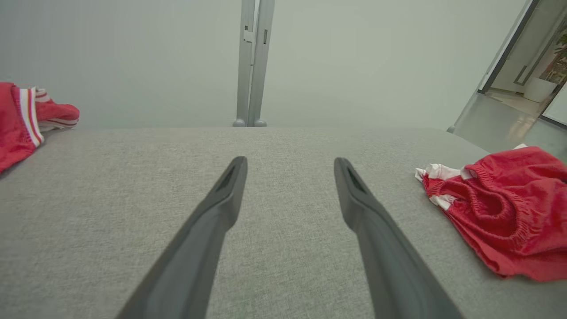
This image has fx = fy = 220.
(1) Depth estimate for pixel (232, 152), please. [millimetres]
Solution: 298 mm or so.
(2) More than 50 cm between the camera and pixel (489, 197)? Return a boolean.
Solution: False
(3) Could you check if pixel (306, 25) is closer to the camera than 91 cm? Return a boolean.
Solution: True
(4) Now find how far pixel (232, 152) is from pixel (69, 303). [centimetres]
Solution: It's about 20.7 cm.
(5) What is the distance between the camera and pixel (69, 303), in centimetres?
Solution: Somewhere near 13.0 cm.
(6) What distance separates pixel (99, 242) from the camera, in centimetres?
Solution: Estimated at 16.6 cm.
